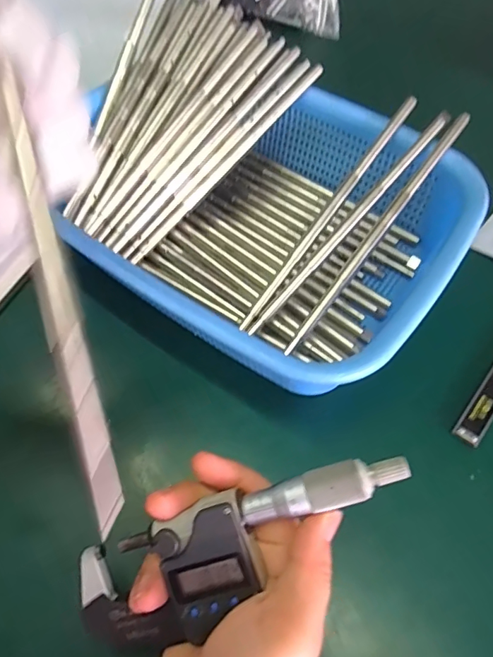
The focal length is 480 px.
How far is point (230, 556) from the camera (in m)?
0.201
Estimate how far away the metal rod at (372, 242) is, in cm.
30.6
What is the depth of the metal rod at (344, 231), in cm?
31.4
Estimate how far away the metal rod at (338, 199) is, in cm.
32.1
